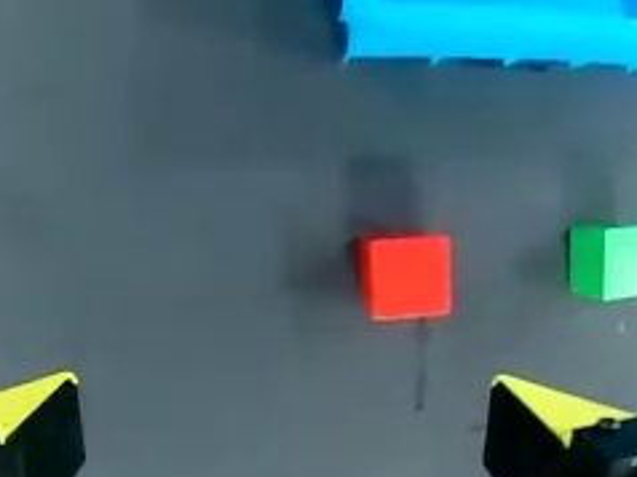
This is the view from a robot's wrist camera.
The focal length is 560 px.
[request] What's the actual width across the red cube at pixel column 405, row 277?
[reply] 3.5 cm.
[request] Distance of the green cube at pixel column 611, row 261 from the lens?
[reply] 19.9 cm.
